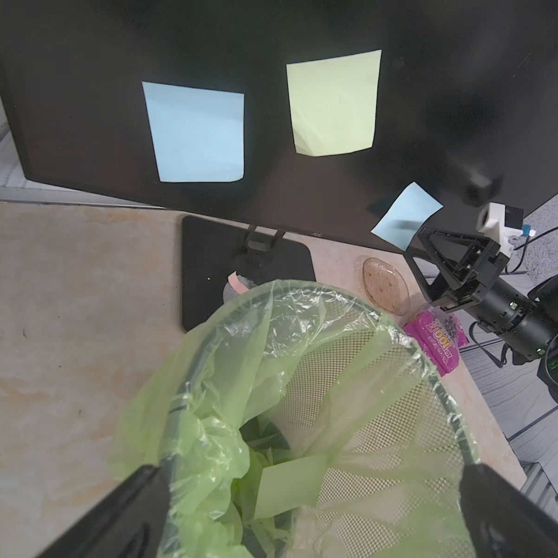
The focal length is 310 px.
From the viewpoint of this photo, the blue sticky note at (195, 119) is 25.8 centimetres away.
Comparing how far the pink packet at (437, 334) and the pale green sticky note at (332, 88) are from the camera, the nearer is the pale green sticky note.
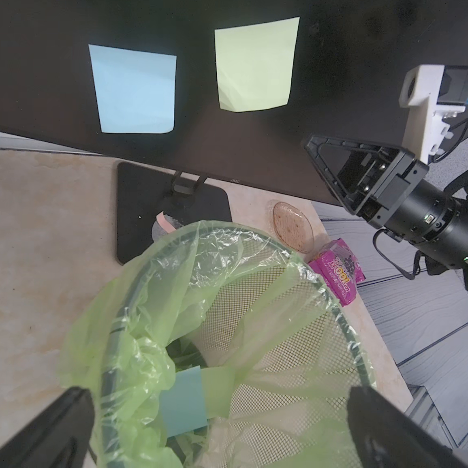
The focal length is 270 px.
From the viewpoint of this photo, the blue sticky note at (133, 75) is 25.6 centimetres away.
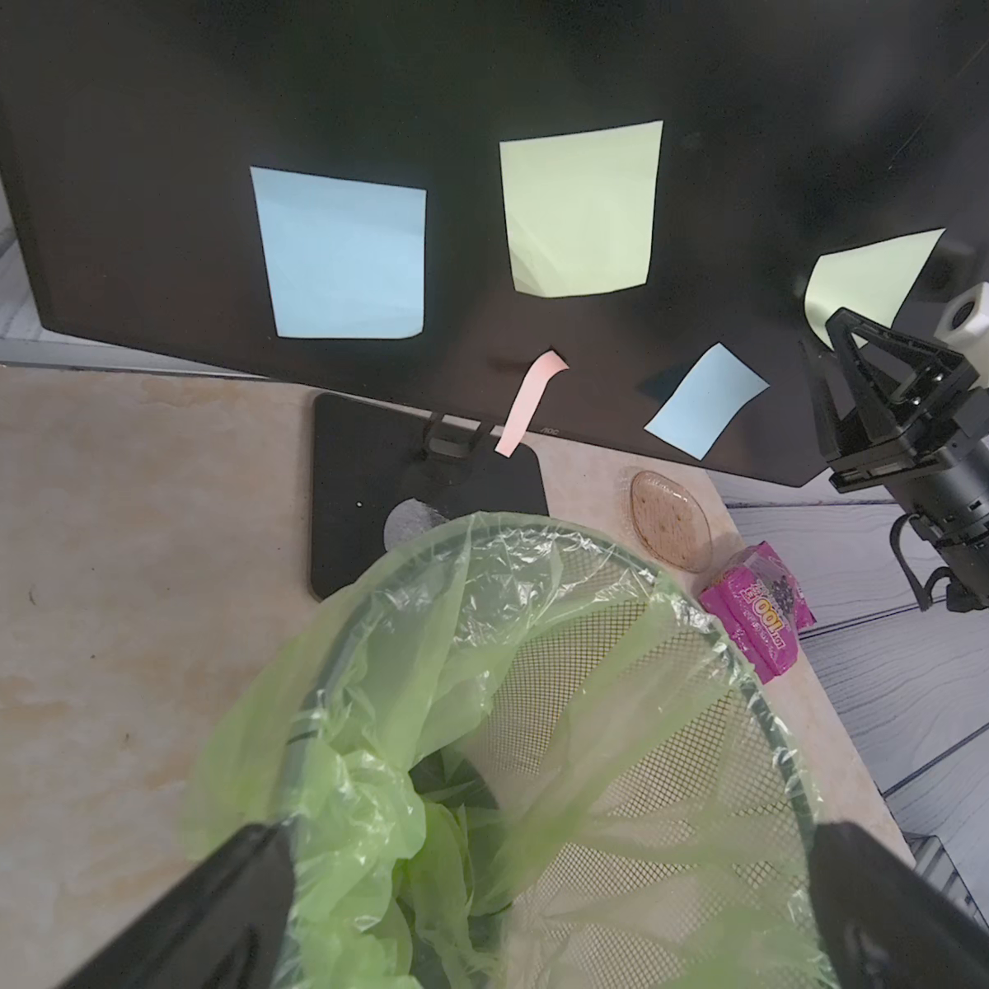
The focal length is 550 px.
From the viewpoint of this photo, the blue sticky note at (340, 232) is 26.5 centimetres away.
